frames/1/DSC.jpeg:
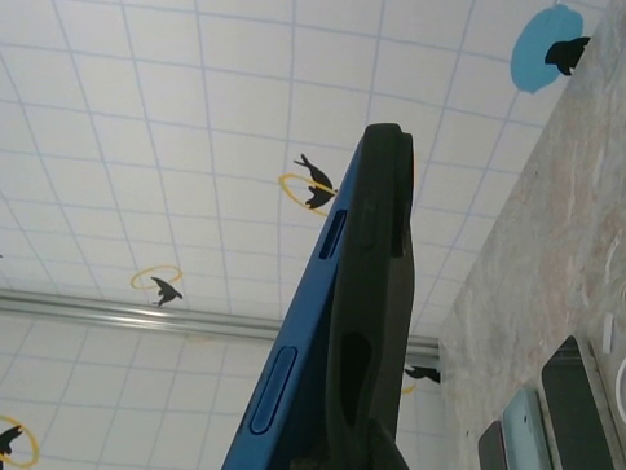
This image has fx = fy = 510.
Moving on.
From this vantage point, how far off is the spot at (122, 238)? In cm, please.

78.0 centimetres

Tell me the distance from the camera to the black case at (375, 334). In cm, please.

8.3 centimetres

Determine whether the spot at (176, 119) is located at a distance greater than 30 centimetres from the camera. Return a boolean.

true

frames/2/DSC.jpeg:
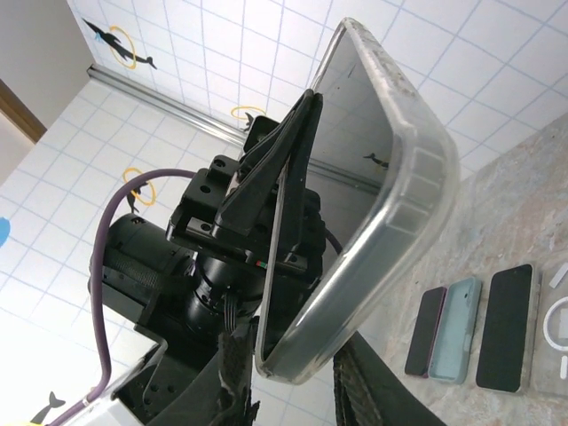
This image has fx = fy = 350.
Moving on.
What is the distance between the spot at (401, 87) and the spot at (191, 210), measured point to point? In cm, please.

15.9 centimetres

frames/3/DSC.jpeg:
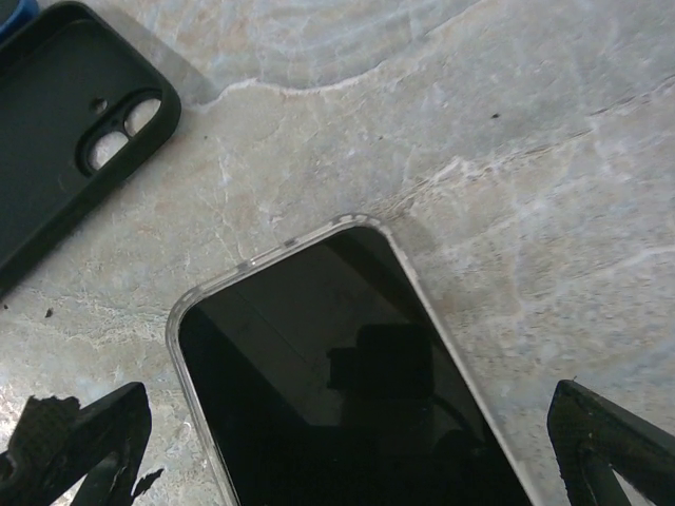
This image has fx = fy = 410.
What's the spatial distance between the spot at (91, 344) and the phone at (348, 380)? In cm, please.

8.7 centimetres

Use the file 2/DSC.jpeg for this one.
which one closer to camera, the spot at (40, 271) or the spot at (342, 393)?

the spot at (342, 393)

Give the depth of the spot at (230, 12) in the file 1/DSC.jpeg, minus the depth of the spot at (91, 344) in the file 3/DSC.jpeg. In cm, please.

36.9 centimetres

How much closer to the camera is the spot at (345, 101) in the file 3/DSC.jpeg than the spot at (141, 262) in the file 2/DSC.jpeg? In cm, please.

10.5 centimetres

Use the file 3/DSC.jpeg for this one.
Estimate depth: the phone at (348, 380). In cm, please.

11.3 centimetres

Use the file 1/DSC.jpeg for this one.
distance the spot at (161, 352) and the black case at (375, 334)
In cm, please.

86.9 centimetres

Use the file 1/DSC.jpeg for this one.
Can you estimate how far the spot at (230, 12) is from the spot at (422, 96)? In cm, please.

21.1 centimetres

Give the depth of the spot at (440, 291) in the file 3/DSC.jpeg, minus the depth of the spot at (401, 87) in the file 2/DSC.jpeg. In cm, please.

5.3 centimetres

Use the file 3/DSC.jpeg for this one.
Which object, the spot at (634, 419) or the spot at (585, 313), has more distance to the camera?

the spot at (585, 313)

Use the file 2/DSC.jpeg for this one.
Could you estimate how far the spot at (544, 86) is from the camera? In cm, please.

48.4 centimetres

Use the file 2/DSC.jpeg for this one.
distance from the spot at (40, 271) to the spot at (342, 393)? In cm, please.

89.3 centimetres

